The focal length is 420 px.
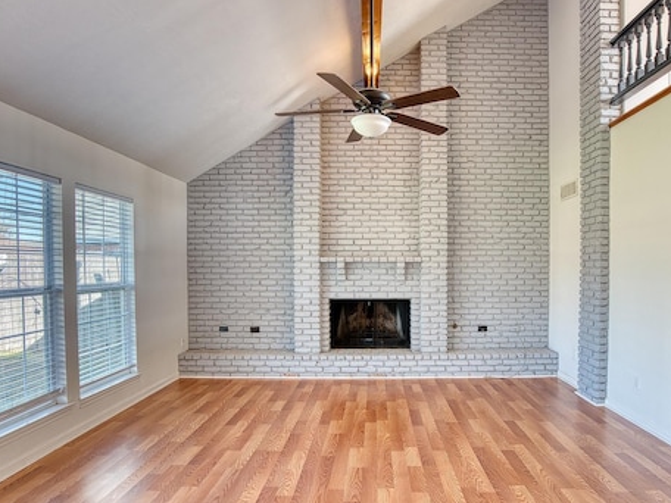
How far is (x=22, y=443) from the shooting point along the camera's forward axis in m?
3.06

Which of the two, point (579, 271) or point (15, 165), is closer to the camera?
point (15, 165)

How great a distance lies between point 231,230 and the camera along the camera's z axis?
584 cm

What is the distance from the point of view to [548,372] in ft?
16.3

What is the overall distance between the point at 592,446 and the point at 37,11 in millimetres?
4465

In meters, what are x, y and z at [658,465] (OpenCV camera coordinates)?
(2.23, 1.48, 2.64)

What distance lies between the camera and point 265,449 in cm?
319

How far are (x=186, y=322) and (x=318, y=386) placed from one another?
2.05 m

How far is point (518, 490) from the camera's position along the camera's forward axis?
2.42m

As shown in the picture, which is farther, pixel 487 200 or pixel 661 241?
pixel 487 200

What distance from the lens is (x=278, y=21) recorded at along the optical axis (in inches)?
143

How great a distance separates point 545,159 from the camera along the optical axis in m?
5.39

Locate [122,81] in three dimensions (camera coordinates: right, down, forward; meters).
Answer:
(-1.52, -1.22, 3.29)

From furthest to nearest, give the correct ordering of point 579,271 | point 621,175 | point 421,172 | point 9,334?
point 421,172 → point 579,271 → point 621,175 → point 9,334

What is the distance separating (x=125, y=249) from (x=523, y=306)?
475cm

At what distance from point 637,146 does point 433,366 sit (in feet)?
10.4

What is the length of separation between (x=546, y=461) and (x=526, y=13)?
17.8 ft

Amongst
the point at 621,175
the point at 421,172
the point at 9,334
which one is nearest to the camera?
the point at 9,334

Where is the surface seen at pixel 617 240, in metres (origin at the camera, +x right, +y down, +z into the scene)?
(2.65, -0.10, 3.74)

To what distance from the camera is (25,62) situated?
8.91 feet

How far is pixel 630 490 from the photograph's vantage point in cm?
236

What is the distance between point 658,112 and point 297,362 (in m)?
4.45
